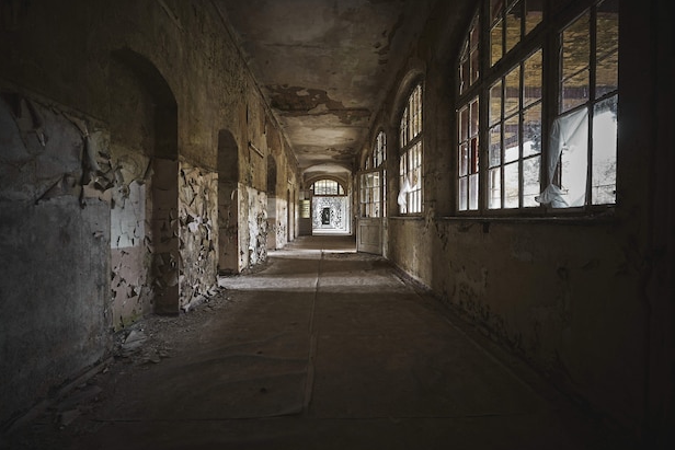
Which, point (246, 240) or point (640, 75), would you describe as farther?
point (246, 240)

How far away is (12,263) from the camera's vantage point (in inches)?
67.5

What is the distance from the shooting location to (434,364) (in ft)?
8.38

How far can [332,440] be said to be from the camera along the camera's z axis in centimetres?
169

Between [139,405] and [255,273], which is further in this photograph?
[255,273]

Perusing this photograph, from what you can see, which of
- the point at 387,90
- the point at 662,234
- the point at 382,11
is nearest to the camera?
the point at 662,234

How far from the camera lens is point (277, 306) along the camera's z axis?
13.6 ft

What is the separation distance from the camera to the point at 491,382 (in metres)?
2.27

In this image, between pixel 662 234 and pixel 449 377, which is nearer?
pixel 662 234

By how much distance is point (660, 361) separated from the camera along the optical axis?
4.93 ft

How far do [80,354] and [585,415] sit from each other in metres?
2.96

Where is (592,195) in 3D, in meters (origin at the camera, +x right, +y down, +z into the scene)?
(1.56, -0.18, 2.18)

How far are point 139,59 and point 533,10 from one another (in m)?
3.31

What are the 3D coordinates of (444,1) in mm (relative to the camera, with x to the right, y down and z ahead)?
(1276, -2671, 4252)

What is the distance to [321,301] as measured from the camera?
438 cm

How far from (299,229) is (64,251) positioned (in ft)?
56.0

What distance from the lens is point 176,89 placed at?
11.7ft

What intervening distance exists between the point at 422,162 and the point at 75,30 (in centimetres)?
437

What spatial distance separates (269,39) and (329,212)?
25.6 metres

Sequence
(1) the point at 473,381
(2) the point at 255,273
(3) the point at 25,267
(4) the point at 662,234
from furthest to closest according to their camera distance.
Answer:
(2) the point at 255,273 > (1) the point at 473,381 > (3) the point at 25,267 > (4) the point at 662,234

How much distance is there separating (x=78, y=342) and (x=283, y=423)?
1.41 m

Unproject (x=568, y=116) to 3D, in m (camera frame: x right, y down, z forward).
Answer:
(1.54, -0.72, 2.38)

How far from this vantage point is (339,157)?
1523 centimetres
